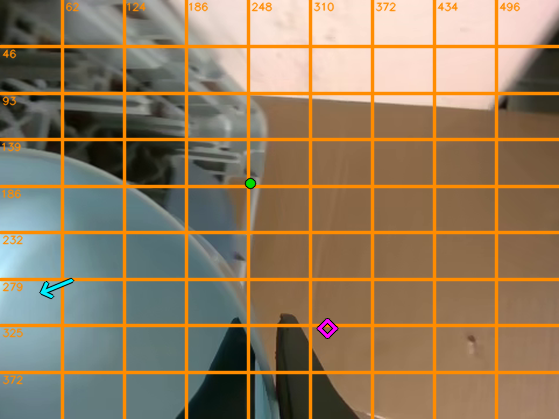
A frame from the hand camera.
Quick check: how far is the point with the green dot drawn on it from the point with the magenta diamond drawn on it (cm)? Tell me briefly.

Close to 22 cm.

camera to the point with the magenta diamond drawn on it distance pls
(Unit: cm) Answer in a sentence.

I'd say 50 cm.

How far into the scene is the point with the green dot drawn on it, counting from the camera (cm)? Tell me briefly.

43 cm, roughly.

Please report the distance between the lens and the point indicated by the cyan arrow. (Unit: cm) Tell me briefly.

Roughly 13 cm.

